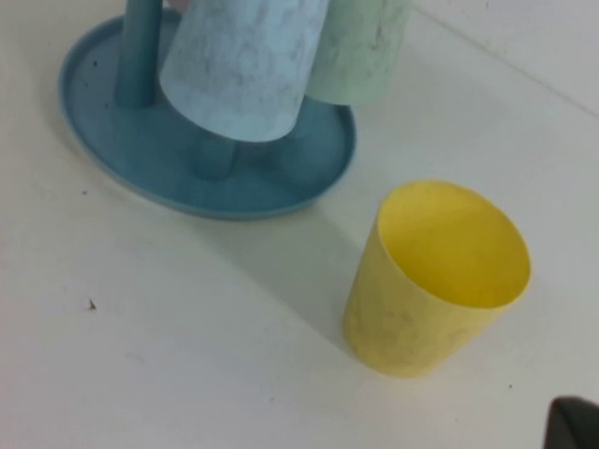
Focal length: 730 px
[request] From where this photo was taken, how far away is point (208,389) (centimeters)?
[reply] 35.4 centimeters, roughly.
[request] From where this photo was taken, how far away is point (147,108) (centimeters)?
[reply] 46.4 centimeters, roughly.
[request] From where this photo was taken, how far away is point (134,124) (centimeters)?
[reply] 45.3 centimeters, roughly.
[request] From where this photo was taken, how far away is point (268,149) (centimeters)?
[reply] 47.2 centimeters, roughly.
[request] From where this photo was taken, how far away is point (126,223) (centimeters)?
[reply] 40.5 centimeters, roughly.
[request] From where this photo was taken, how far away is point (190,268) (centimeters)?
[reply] 39.7 centimeters, roughly.
